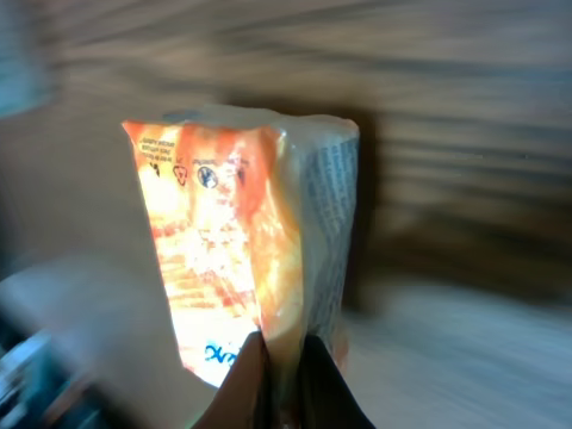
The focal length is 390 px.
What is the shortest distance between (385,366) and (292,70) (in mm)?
88

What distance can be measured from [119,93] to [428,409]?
0.15 metres

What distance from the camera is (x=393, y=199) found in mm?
89

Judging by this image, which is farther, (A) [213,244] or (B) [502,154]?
(A) [213,244]

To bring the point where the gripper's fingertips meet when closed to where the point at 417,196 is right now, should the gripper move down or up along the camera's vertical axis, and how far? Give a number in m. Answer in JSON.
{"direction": "up", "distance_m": 0.039}

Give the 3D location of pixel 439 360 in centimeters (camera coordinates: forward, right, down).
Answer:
(10.1, 4.1, 3.9)

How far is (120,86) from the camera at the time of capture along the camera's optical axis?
0.14m

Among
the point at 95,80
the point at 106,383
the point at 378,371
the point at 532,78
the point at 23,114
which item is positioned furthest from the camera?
the point at 106,383

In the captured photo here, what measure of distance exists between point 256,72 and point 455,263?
2.65 inches

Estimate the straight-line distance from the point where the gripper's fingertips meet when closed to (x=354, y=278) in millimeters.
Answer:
27

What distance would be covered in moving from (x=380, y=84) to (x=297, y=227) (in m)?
0.03

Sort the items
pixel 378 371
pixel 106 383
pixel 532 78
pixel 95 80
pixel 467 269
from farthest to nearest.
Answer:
pixel 106 383, pixel 95 80, pixel 378 371, pixel 467 269, pixel 532 78

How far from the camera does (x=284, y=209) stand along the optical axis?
7.5 centimetres

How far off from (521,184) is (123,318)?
266 millimetres

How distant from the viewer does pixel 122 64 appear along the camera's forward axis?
13.7 cm

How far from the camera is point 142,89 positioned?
13.5 centimetres

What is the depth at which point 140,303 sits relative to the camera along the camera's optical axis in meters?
0.23

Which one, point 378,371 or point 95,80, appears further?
point 95,80

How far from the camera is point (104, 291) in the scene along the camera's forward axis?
273mm

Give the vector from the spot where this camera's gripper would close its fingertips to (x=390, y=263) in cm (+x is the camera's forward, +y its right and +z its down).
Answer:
(0.2, 2.4, -2.2)

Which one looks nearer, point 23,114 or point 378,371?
point 378,371

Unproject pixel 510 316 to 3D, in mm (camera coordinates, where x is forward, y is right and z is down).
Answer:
(82, 49, 22)

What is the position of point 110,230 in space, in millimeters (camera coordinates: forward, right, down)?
(213, -96, 9)

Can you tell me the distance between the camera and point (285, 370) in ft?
0.26

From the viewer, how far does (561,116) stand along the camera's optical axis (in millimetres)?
61

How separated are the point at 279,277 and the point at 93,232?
19.1cm

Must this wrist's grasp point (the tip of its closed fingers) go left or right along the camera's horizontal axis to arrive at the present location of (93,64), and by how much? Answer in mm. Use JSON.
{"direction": "left", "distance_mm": 76}
